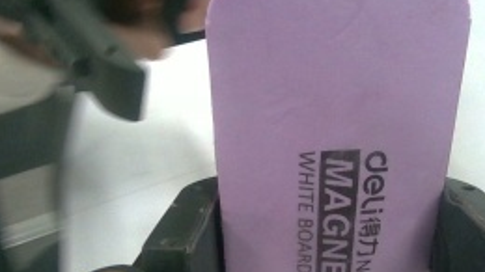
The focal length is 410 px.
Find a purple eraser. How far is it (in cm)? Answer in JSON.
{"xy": [338, 45], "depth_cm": 7.1}
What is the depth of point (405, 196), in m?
0.084
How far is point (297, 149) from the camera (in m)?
0.078
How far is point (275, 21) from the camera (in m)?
0.069
